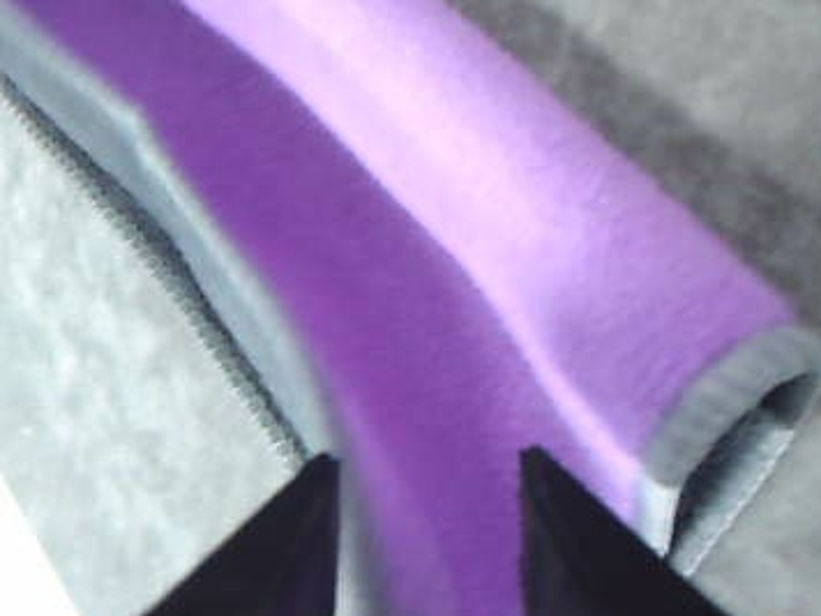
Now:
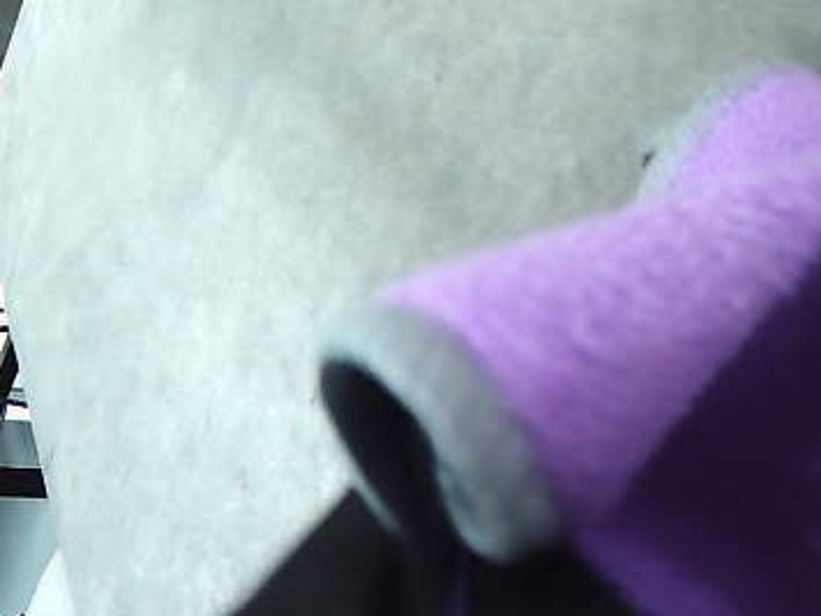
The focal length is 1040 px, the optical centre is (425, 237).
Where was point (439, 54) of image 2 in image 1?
out of view
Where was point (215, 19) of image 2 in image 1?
out of view
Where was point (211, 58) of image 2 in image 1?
out of view
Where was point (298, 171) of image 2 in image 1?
out of view
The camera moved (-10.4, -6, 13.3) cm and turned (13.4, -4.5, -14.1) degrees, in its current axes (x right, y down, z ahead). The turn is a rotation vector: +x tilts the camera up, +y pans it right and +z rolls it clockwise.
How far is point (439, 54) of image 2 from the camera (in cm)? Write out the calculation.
In image 1: out of view, so can't triangulate
Depth ≈ 25.7 cm
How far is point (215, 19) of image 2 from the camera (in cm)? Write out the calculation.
In image 1: out of view, so can't triangulate
Depth ≈ 38.4 cm
